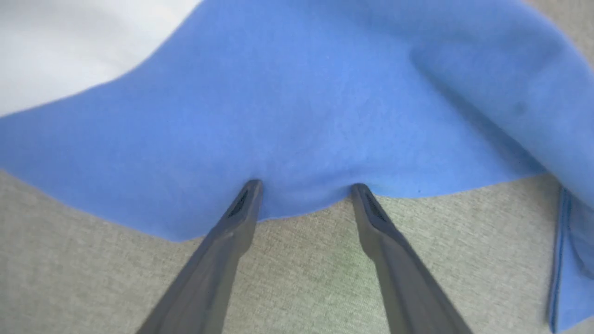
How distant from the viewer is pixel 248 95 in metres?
0.093

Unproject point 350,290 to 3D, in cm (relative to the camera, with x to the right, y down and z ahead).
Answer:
(2.3, 5.5, 10.1)

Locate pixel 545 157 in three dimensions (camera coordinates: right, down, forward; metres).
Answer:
(0.111, -0.004, 0.098)

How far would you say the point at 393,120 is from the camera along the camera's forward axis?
9.9cm

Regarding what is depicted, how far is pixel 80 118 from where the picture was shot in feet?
0.275

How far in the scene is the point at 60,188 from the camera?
0.084 meters

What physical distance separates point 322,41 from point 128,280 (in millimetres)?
127

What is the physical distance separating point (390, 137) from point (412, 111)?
0.015 meters

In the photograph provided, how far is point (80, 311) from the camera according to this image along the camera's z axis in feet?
0.304

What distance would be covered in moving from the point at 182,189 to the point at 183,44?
0.057 meters

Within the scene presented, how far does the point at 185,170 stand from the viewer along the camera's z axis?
0.093 m

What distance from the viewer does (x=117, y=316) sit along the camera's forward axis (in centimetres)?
9.4

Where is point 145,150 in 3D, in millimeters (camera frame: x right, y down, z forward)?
(-60, -7, 89)

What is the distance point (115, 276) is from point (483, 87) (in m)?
0.174

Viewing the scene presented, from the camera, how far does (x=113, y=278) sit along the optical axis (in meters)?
0.092

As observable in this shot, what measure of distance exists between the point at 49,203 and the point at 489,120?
191 millimetres

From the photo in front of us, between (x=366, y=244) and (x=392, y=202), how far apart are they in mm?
28

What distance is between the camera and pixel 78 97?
3.27 inches
